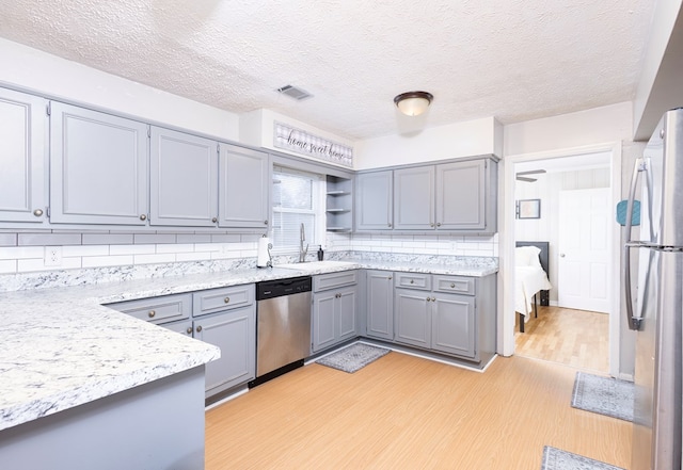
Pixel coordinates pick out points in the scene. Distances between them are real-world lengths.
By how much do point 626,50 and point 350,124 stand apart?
2251mm

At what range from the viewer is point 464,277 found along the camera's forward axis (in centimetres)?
328

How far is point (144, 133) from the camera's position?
243 centimetres

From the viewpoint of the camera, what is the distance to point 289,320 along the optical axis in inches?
123

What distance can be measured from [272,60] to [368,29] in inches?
27.5

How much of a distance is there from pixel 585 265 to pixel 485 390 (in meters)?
3.93

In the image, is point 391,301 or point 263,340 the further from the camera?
point 391,301

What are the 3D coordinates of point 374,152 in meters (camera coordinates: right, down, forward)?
(0.39, -0.98, 4.24)

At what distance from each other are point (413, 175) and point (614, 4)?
2.25 metres

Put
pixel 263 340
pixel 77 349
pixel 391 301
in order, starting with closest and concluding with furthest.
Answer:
pixel 77 349 → pixel 263 340 → pixel 391 301

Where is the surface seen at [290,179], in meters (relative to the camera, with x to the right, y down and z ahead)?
(-0.58, -0.63, 4.03)

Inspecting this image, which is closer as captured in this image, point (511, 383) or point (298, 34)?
point (298, 34)

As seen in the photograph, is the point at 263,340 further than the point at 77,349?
Yes

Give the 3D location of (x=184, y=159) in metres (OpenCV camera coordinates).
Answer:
(-1.18, -0.57, 2.66)

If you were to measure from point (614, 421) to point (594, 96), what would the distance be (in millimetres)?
2454

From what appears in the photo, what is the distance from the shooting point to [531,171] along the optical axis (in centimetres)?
530

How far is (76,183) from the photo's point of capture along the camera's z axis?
213 centimetres

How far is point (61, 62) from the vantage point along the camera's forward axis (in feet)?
7.61

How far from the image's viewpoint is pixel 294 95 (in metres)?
2.93

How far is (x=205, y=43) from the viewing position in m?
2.13

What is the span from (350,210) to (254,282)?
1.90m

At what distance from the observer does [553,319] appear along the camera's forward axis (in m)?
5.13

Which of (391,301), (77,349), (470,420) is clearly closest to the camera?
(77,349)
